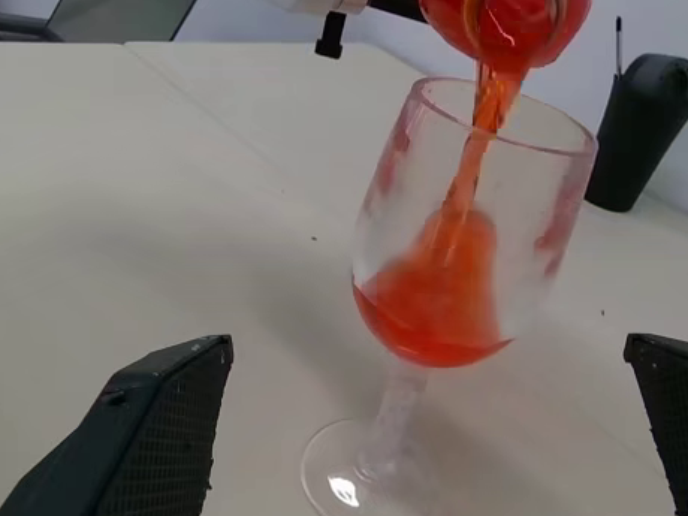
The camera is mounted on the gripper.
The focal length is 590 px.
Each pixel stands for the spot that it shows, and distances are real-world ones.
The estimated distance from the spot at pixel 443,398 to the spot at pixel 201,464 is 25.0 cm.
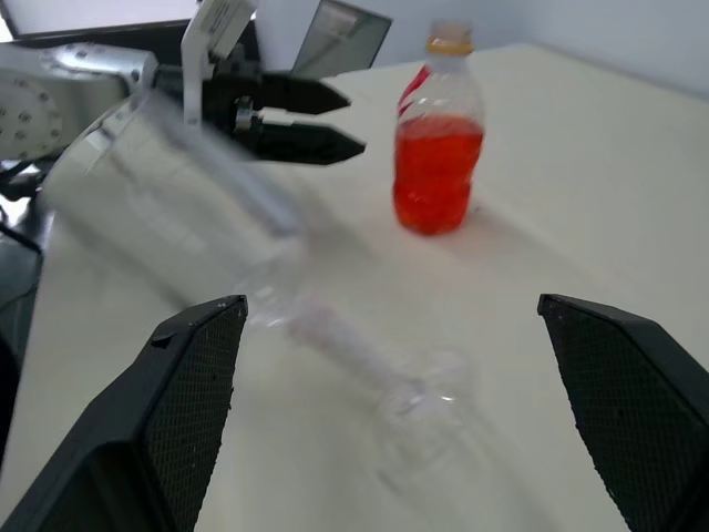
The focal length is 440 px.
The estimated distance from the spot at pixel 53,365 to the spot at pixel 579,357 is 29.8 cm.
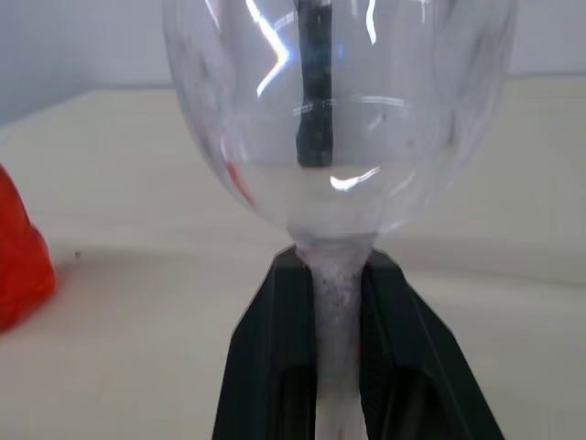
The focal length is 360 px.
The estimated distance from the spot at pixel 17,276 to the spot at pixel 16,316 is 2.4 cm.
